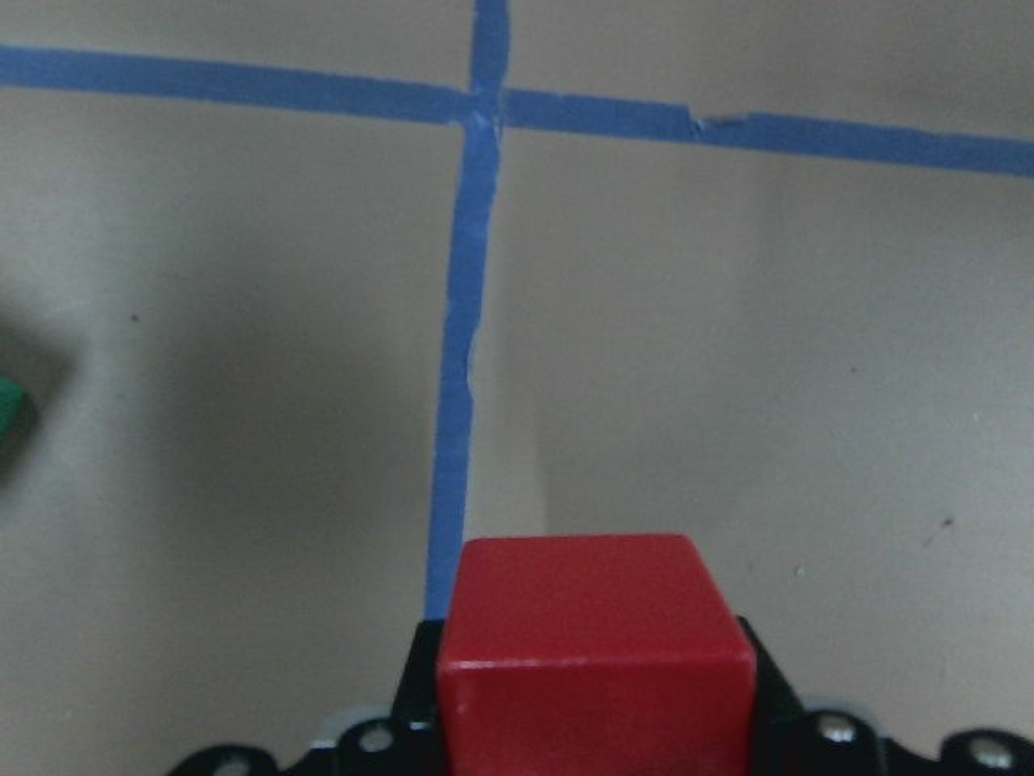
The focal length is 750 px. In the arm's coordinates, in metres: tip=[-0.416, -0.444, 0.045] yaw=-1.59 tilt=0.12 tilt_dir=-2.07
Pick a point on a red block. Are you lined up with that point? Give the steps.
Red block: pixel (598, 655)
Going straight down, the gripper lands at: (579, 659)
Error right in the picture ≈ -0.002 m
Error up in the picture ≈ 0.020 m
Picture right, in the arm's axes = (cos(yaw), sin(yaw)) = (cos(-1.59), sin(-1.59)) = (-0.019, -1.000)
Picture up, in the arm's axes = (-sin(yaw), cos(yaw)) = (1.000, -0.019)
Move = error right × picture right + error up × picture up = -0.002 × (-0.019, -1.000) + 0.020 × (1.000, -0.019) = (0.020, 0.002) m
Goal = tip + move = (-0.416, -0.444) + (0.020, 0.002) = (-0.396, -0.442) m
Distance to move = √(0.020² + 0.002²) = 0.02010 m
Lined up (within 0.02 m)? 0.02010 ≥ 0.02, so no
